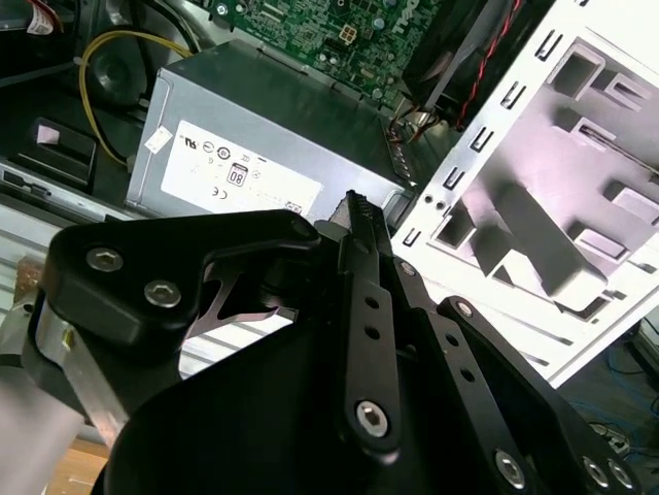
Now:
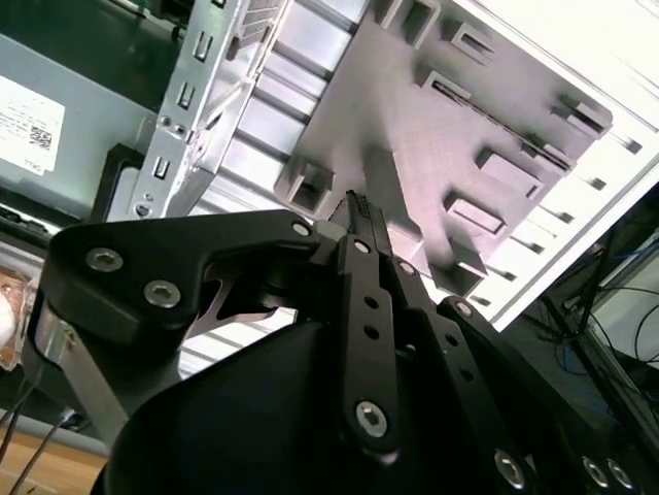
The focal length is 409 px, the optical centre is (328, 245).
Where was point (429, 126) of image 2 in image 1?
[564, 163]
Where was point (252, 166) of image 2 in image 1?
hidden
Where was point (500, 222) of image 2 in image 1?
[623, 248]
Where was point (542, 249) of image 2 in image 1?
[654, 269]
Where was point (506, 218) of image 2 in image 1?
[628, 244]
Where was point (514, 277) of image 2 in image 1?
[624, 297]
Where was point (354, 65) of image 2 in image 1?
hidden
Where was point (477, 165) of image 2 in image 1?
[606, 198]
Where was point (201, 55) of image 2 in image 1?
[477, 146]
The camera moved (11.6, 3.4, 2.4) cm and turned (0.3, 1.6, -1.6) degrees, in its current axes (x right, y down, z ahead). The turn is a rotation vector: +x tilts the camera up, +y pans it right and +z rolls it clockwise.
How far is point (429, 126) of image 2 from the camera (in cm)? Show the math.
Match in image 1: (564, 163)
Lens distortion: small
Without the rotation = (564, 163) rotated by (-0.3, -1.6, 1.6) degrees = (551, 173)
Parallax in x = 551 − 429 = 122 px
Pixels from centre = 551 − 328 = 223 px
Depth = (focal length × move right − pixels from centre × move ahead) ÷ parallax = (409 × 11.6 − 223 × 2.4) ÷ 122 = (4744.4 − 535.2) ÷ 122 = 4209.2 ÷ 122 = 34.5 cm
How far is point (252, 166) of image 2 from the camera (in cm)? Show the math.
Match in image 1: hidden, so can't triangulate
Estimated depth ≈ 37.0 cm
